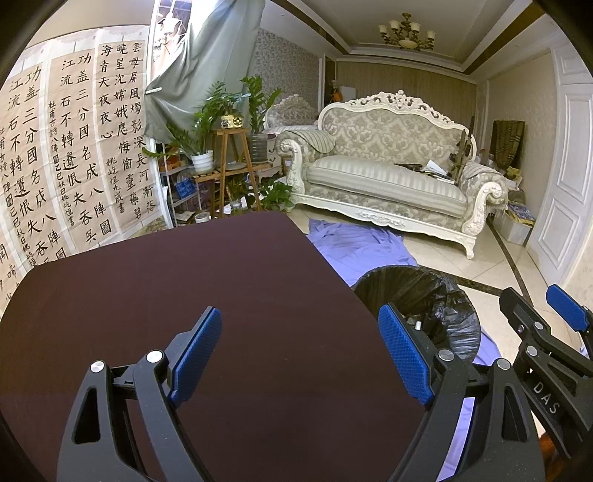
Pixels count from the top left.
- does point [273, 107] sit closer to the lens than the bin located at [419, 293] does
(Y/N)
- N.
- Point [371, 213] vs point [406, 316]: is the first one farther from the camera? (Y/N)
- Y.
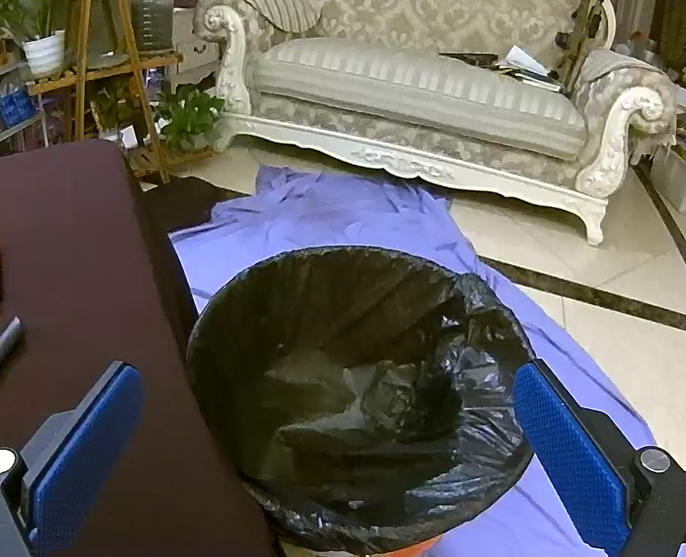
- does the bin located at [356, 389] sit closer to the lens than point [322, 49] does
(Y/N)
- Y.
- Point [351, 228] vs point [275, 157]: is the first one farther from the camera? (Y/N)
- N.
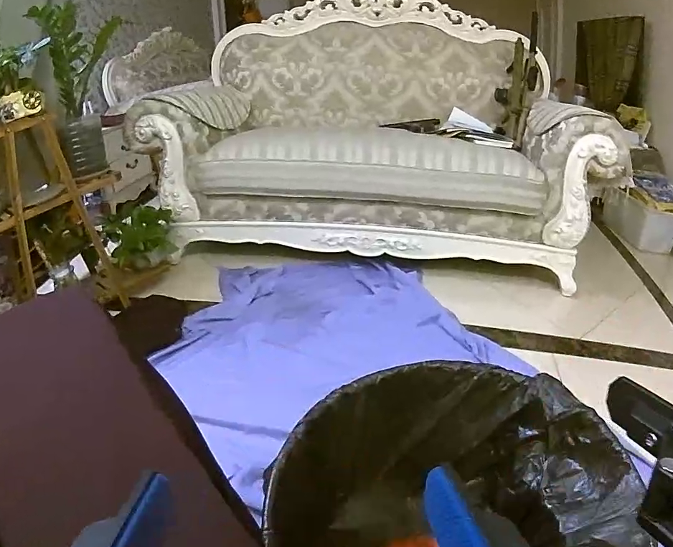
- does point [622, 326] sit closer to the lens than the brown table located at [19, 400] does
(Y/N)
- N.
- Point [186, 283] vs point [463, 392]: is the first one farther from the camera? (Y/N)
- Y.
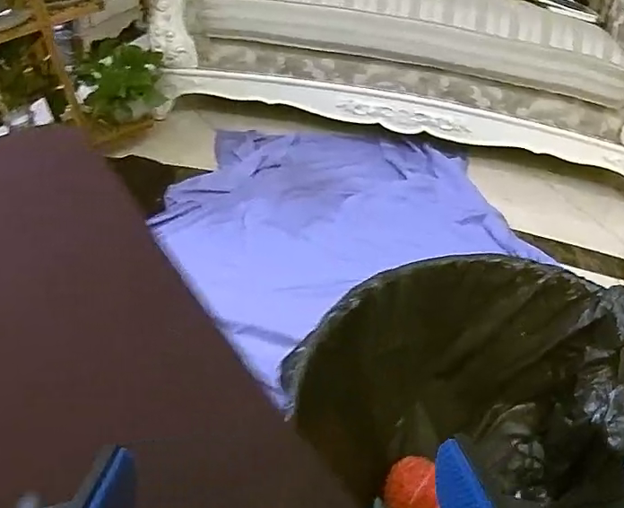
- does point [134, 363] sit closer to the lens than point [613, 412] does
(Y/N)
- Y.
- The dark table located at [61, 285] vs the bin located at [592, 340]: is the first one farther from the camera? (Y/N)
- N.
